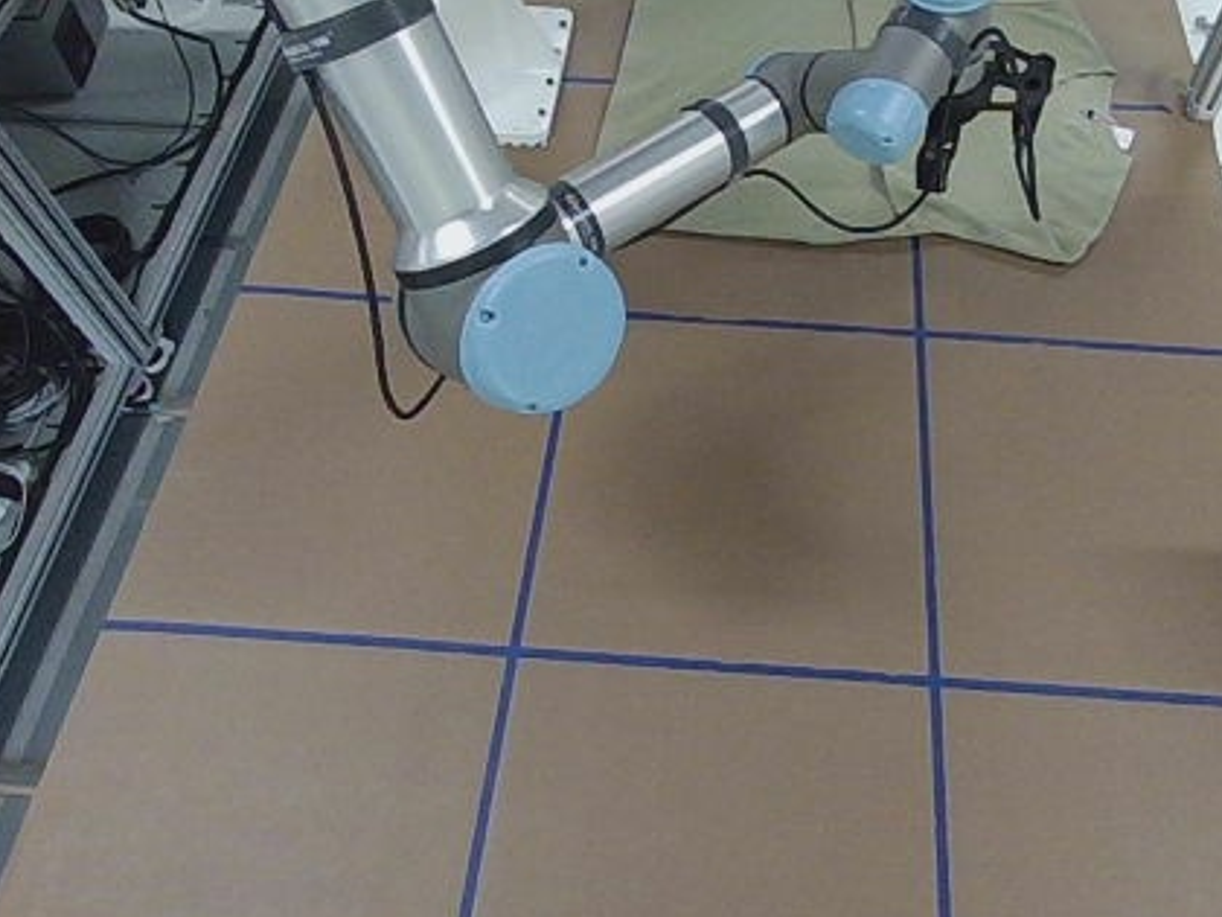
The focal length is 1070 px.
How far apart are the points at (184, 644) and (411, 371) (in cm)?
35.4
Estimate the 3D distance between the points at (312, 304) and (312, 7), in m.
0.695
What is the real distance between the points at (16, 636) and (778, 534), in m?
1.470
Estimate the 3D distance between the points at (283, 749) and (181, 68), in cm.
196.6
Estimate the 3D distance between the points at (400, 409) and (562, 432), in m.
0.182
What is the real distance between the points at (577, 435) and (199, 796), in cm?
47.7
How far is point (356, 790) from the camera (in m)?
0.947
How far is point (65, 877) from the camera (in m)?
0.909
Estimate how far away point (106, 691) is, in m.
0.996
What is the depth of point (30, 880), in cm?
90.5
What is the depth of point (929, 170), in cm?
110.3
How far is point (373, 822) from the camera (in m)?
0.932
